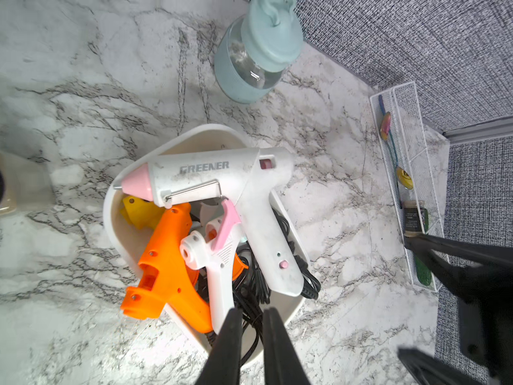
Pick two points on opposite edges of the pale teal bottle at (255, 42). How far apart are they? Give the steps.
True size ≈ 7.4 cm
Endpoints: (232, 24), (286, 67)
Apparent size = sqrt((286 - 232)^2 + (67 - 24)^2) = 69 px
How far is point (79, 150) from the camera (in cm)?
22.2
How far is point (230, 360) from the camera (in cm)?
6.6
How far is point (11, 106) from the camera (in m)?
0.198
